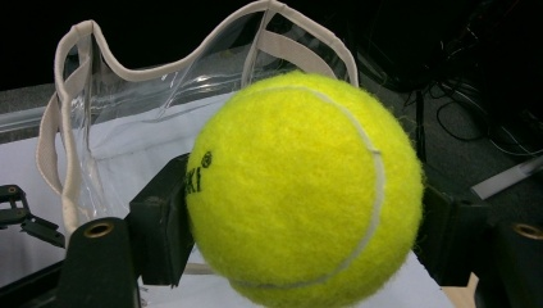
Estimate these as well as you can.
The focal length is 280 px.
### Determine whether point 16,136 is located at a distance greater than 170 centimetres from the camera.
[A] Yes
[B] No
B

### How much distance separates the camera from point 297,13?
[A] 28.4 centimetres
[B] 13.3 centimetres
A

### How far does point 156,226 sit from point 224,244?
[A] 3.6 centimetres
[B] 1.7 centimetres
B

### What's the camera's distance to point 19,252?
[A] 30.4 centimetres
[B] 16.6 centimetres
A

